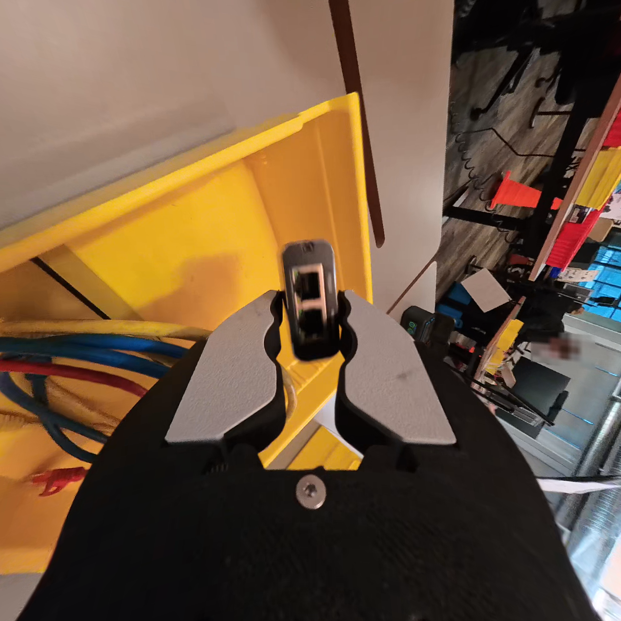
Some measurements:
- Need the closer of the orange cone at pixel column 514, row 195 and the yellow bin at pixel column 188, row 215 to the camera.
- The yellow bin is nearer.
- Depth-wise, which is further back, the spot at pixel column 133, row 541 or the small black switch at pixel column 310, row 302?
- The small black switch at pixel column 310, row 302 is the farther one.
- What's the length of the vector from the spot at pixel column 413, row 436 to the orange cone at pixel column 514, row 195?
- My estimate is 344.8 cm.
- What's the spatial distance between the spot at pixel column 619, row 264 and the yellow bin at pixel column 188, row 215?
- ~739.1 cm
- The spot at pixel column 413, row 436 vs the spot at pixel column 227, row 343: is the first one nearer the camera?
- yes
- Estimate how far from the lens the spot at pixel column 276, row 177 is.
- It's 18.8 cm away.
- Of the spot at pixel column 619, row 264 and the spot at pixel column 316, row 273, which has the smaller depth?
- It looks like the spot at pixel column 316, row 273 is nearer.
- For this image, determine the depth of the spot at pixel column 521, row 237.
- Maybe 451.5 cm.
